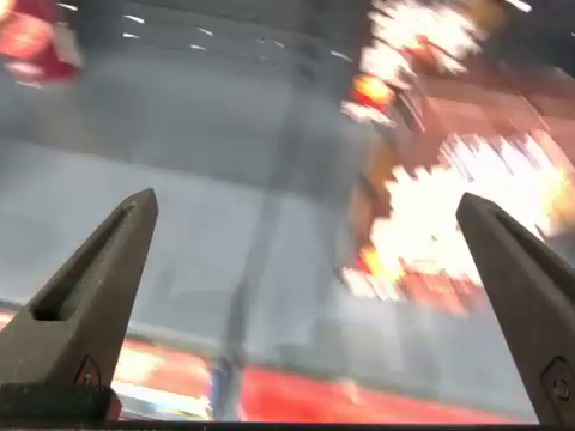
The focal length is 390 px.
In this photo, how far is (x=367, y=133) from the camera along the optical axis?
0.380m

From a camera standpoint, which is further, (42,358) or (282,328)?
(282,328)

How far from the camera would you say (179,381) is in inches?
9.70

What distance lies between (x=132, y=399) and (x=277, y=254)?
135 mm

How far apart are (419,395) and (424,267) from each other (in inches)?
3.09

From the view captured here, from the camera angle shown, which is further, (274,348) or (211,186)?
(211,186)

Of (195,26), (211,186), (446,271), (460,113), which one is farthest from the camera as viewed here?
(195,26)

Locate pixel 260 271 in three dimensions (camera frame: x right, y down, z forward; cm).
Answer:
(-1.9, 4.0, 28.2)

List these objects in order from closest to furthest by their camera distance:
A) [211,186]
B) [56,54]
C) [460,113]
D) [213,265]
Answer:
1. [460,113]
2. [213,265]
3. [211,186]
4. [56,54]

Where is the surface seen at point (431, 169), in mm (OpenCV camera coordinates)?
(66, -21, 180)

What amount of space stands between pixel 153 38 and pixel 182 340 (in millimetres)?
338

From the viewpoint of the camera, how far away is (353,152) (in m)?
0.363

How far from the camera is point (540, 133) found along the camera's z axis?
0.166 meters

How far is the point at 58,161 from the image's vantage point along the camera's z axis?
1.066 ft

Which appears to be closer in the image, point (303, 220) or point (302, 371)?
point (302, 371)

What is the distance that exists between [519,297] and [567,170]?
0.344ft

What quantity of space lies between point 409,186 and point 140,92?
0.991ft

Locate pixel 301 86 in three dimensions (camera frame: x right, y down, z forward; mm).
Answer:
(14, -134, 407)

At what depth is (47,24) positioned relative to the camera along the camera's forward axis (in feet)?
1.152

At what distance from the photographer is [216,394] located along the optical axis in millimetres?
248

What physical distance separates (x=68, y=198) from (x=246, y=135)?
0.158 meters

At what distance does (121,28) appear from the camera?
429 millimetres

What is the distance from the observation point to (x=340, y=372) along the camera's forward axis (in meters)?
0.243
